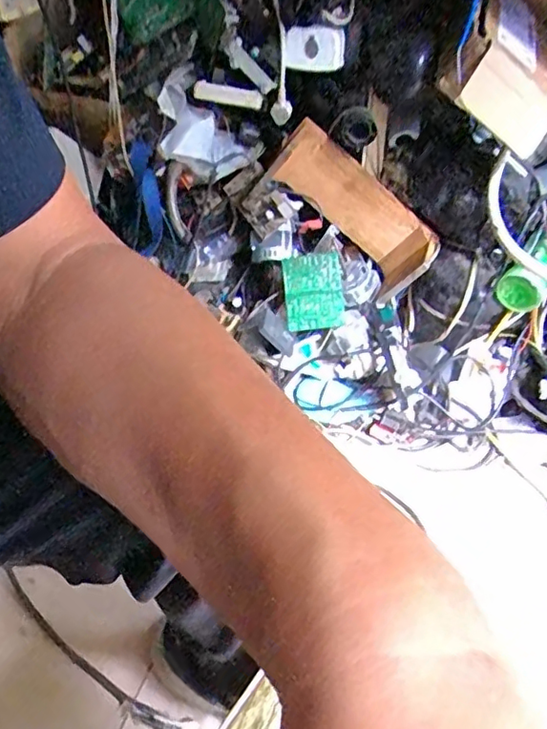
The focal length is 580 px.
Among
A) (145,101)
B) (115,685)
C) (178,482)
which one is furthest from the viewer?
(145,101)

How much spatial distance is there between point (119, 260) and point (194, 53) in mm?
782

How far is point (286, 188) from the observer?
100.0 centimetres

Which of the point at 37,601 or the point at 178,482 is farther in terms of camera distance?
the point at 37,601

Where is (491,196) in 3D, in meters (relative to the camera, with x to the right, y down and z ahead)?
(0.330, -0.255, 0.885)

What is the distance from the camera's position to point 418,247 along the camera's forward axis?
96.2cm

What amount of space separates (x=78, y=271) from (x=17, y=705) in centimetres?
63.9

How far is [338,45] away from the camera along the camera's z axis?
2.829 ft

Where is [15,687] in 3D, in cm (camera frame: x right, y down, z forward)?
(-30.3, 38.0, 68.3)

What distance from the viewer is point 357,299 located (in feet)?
3.280

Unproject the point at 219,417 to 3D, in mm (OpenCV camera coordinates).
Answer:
(-16, 15, 169)

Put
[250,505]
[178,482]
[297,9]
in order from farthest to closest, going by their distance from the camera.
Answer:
[297,9]
[178,482]
[250,505]

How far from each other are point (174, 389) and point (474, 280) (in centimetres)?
84.8

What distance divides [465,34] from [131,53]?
0.507m

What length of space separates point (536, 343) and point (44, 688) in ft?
2.855

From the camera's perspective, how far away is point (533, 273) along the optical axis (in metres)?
0.859

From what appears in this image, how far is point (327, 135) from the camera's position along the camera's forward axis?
0.935 m

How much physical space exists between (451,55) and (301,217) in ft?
1.055

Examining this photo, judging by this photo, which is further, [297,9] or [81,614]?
[297,9]

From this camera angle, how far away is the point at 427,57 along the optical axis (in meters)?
0.849

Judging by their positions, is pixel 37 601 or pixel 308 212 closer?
pixel 37 601

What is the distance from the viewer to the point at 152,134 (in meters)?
0.926

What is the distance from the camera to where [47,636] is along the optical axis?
716mm
